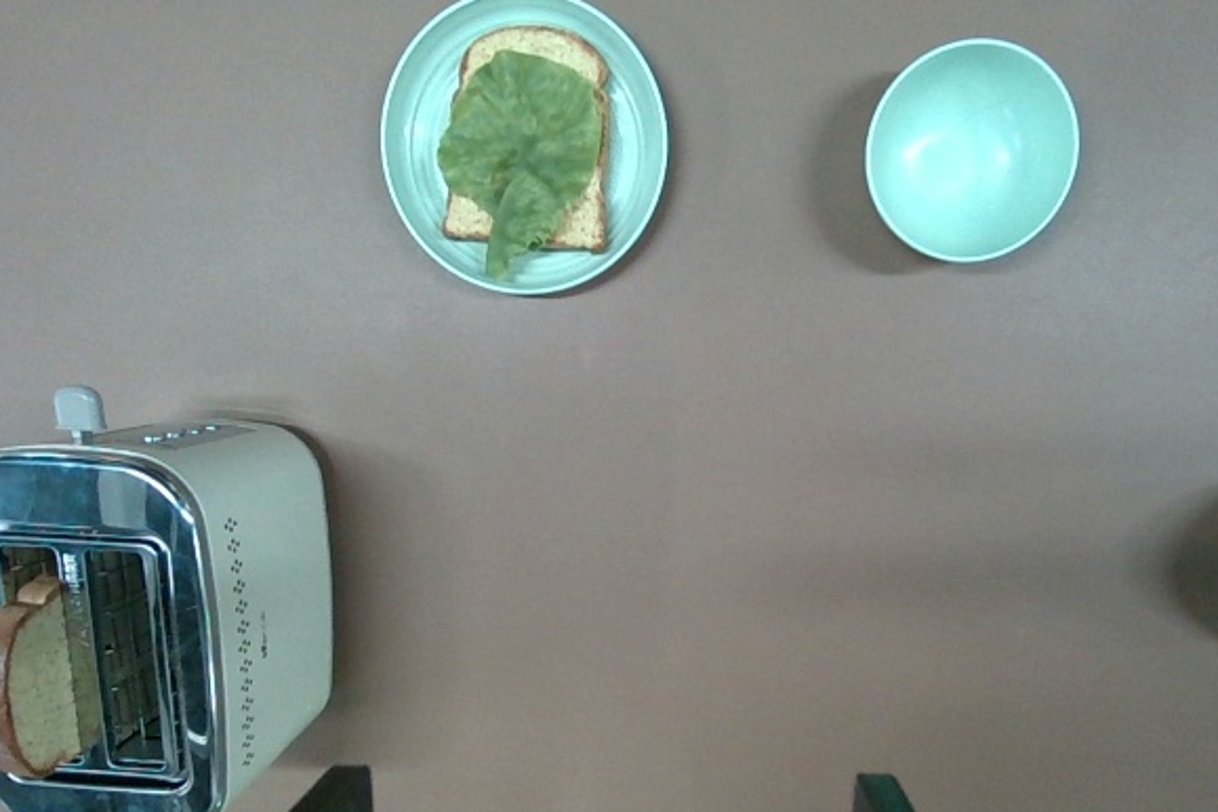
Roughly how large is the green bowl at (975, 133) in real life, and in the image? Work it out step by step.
Physical span ≈ 13.6 cm
Opposite edges: (899, 76), (1046, 224)
Span in the image = √((1046 - 899)² + (224 - 76)²) = 209 px
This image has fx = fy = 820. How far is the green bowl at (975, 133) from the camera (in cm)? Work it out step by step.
Distance = focal length × physical span / span in the image = 820 × 13.6 / 209 = 53.4 cm
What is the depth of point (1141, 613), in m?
0.63
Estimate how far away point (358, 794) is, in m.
0.14
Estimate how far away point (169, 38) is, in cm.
57.4
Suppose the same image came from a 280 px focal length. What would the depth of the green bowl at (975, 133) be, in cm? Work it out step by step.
Distance = focal length × physical span / span in the image = 280 × 13.6 / 209 = 18.2 cm
